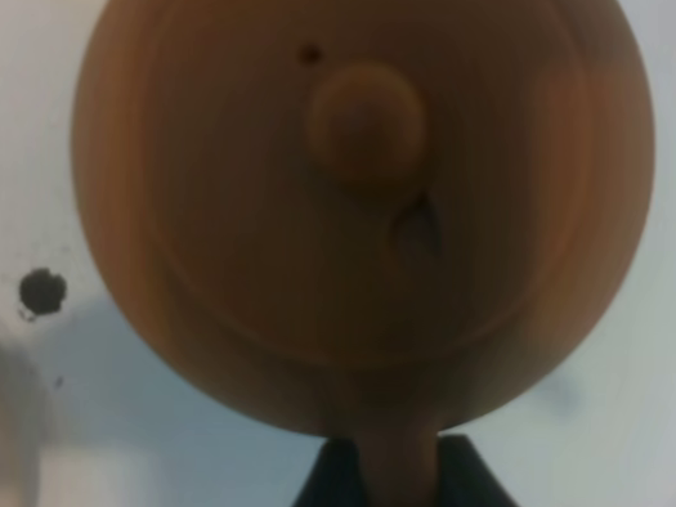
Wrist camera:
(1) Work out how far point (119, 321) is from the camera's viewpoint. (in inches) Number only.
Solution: 7.2
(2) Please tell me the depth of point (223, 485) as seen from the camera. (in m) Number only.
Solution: 0.204
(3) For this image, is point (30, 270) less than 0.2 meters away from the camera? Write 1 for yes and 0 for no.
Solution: 1
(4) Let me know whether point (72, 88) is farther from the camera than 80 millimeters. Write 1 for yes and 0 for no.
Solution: 1
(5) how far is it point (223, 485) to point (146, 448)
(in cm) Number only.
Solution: 2.4
